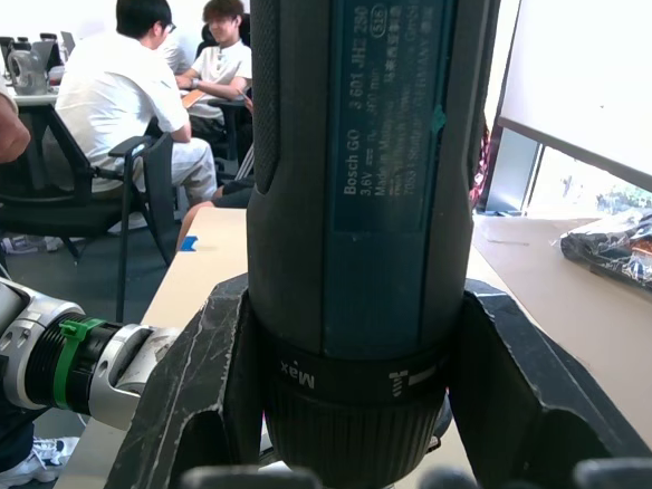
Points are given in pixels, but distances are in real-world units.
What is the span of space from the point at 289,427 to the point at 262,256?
0.111ft

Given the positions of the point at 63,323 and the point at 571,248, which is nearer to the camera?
the point at 63,323

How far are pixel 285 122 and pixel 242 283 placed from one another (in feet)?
0.113

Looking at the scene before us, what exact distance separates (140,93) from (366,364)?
1716 millimetres

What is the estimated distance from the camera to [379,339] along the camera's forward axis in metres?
0.068

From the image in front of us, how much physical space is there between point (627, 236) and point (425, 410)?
59.4cm

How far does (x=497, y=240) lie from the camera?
2.102ft

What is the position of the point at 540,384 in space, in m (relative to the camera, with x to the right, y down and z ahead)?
(0.029, 0.019, 0.059)

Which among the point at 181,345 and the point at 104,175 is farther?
the point at 104,175

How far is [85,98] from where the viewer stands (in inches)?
56.73

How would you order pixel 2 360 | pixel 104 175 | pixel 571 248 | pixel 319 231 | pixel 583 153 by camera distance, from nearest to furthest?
pixel 319 231
pixel 2 360
pixel 571 248
pixel 583 153
pixel 104 175

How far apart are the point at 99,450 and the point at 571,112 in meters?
1.221

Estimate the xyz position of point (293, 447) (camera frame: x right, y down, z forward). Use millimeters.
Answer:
(-6, 38, 83)

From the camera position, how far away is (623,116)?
95.0cm

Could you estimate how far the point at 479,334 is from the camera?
0.237 ft

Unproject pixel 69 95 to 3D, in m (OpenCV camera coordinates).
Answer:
(-0.870, -0.506, 1.452)

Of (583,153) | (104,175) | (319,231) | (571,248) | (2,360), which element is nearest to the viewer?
(319,231)

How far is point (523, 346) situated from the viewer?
0.065m

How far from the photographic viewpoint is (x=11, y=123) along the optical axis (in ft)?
2.107

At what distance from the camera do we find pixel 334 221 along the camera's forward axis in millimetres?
62

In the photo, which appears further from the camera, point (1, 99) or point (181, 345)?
point (1, 99)

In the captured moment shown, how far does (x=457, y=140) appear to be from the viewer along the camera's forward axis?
61 mm

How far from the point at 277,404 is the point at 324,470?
0.050 feet
